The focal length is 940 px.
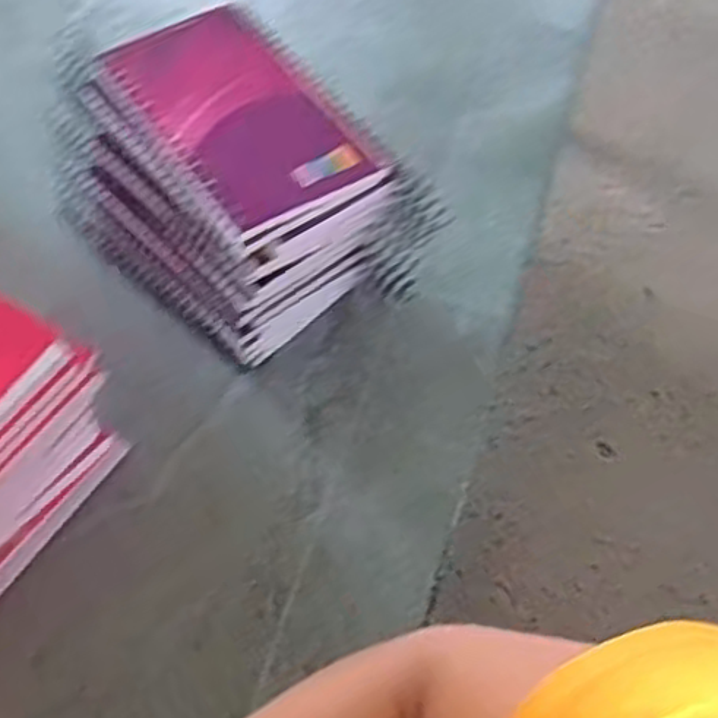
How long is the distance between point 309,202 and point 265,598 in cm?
18.4

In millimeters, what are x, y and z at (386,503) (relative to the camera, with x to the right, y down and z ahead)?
(14, 73, 469)

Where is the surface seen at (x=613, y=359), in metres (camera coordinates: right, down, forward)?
(0.441, 0.001, 1.655)

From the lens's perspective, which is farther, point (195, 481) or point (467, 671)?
point (195, 481)

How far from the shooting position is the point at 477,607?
4.325 ft

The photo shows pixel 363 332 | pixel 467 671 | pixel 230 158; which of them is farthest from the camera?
pixel 363 332

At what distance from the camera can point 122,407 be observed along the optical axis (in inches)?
19.09

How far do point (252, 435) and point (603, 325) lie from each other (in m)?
1.281

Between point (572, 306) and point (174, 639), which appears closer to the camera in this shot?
point (174, 639)

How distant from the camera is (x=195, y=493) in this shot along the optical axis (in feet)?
1.505

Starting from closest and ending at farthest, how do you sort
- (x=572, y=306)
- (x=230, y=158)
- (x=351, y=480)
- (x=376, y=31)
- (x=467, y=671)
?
1. (x=467, y=671)
2. (x=230, y=158)
3. (x=351, y=480)
4. (x=376, y=31)
5. (x=572, y=306)

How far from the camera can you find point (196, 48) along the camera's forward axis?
1.486 feet

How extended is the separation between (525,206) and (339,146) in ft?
0.634

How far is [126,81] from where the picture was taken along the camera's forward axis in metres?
0.447

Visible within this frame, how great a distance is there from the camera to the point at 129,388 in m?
0.490

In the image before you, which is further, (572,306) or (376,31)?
(572,306)

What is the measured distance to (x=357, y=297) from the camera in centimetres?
52.3

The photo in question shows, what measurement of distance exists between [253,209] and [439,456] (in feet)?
0.546

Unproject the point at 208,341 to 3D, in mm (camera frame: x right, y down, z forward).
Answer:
(-81, -9, 502)

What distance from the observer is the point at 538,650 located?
316mm

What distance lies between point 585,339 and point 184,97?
1322 mm

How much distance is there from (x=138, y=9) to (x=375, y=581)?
0.453 m

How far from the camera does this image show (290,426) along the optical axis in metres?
0.486
